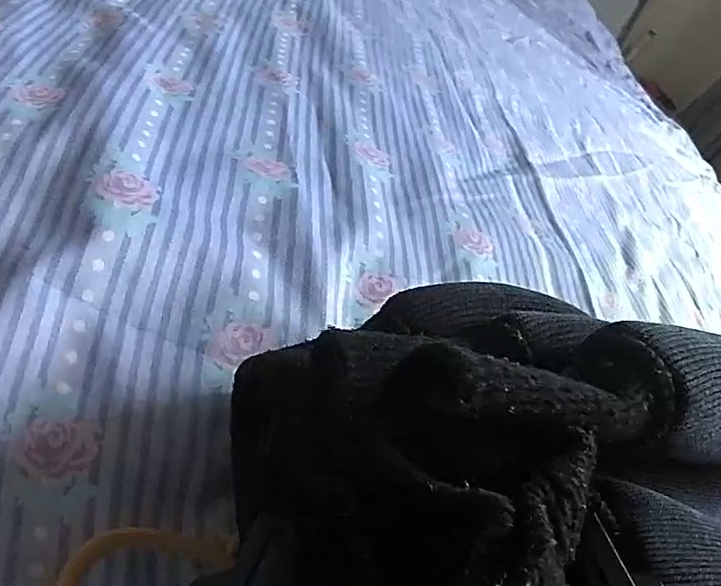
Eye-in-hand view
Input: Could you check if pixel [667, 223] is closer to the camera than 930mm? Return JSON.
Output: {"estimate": true}
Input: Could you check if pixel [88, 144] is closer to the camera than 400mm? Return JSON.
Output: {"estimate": true}
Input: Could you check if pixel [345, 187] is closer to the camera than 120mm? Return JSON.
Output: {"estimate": false}
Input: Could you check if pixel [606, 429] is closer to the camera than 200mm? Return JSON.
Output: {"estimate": true}
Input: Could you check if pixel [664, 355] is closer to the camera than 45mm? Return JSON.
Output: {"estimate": false}
